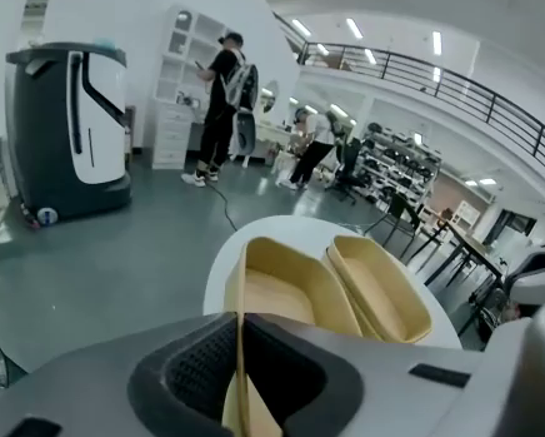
Q: Need depth of pixel column 398, row 251 from the camera. (Unit: cm) Write numbers in words.
A: two hundred fifty-nine centimetres
Q: How far does pixel column 376, row 262 lie from the point of view of this shot? (Unit: cm) Write numbers in words.
A: twenty-nine centimetres
Q: Looking at this photo, what's the depth of pixel column 185, row 51? (Unit: cm) Write numbers in words.
A: one hundred fifty-seven centimetres
Q: Please report the distance between the lens and pixel column 170, row 233. (Unit: cm) Write numbers in words.
A: one hundred sixteen centimetres
